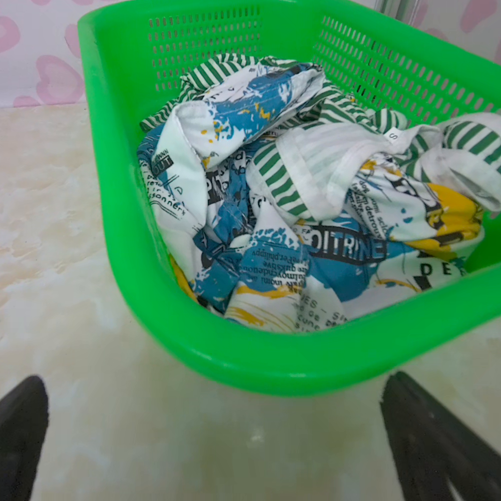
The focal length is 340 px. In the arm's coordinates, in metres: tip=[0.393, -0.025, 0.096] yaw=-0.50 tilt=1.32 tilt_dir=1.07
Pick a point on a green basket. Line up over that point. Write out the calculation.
Green basket: pixel (255, 369)
Where the gripper would land: (214, 477)
Offset right in the picture ≈ 0.012 m
Offset up in the picture ≈ 0.002 m
Picture right, in the arm's axes = (cos(yaw), sin(yaw)) = (cos(-0.50), sin(-0.50)) = (0.878, -0.479)
Picture up, in the arm's axes = (-sin(yaw), cos(yaw)) = (0.479, 0.878)
Move = offset right × picture right + offset up × picture up = 0.012 × (0.878, -0.479) + 0.002 × (0.479, 0.878) = (0.011, -0.004) m
Target = tip + move = (0.393, -0.025) + (0.011, -0.004) = (0.404, -0.029) m
Length of the move = √(0.011² + (-0.004)²) = 0.012 m
Lined up before the move (within 0.02 m)? 0.012 < 0.02, so yes
